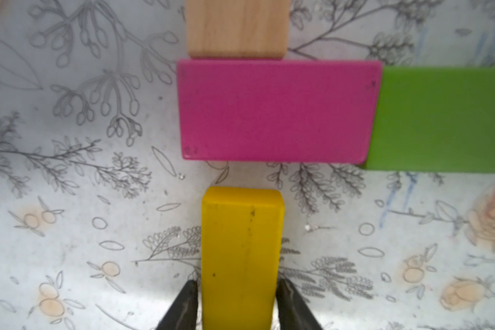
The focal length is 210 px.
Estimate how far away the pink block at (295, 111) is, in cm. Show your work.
Actual size ≈ 6.0 cm
Edges: (179, 110), (374, 112)
Size in pixels = √((374 - 179)² + (112 - 110)²) = 195 px
Distance from the camera = focal length · actual size / size in pixels = 210 · 6.0 / 195 = 6.5 cm
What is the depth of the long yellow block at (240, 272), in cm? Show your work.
Actual size ≈ 2.9 cm
Edges: (202, 272), (277, 273)
Size in pixels = √((277 - 202)² + (273 - 272)²) = 75 px
Distance from the camera = focal length · actual size / size in pixels = 210 · 2.9 / 75 = 8.1 cm
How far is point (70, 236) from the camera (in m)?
0.097
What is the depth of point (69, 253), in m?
0.099
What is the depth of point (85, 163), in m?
0.088
